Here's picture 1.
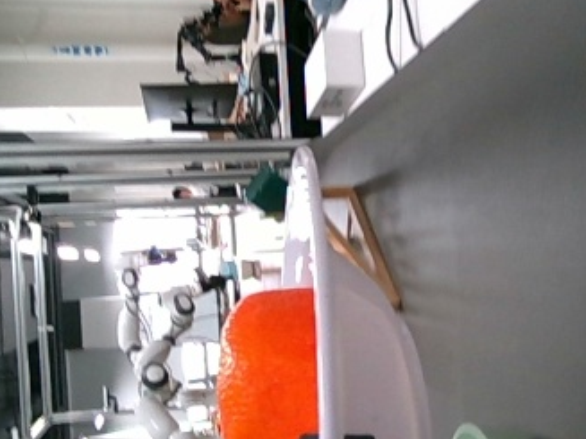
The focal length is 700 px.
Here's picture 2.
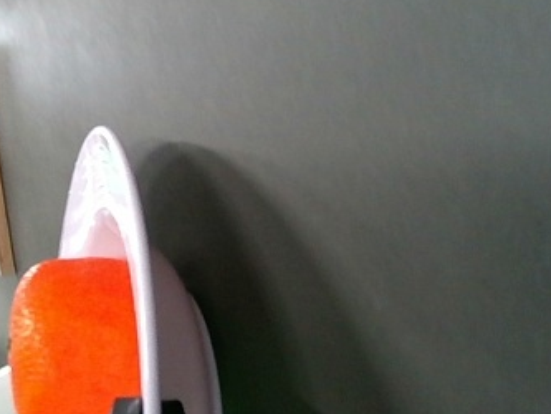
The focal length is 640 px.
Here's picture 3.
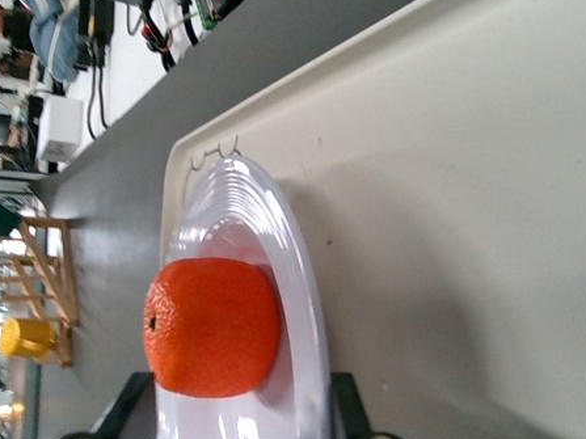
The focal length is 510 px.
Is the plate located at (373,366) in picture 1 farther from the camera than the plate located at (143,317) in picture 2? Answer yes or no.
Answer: Yes.
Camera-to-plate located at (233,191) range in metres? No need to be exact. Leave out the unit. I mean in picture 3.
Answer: 0.22
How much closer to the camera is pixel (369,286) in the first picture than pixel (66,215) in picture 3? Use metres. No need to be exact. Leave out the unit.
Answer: 0.82
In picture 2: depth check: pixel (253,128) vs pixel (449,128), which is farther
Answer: pixel (253,128)
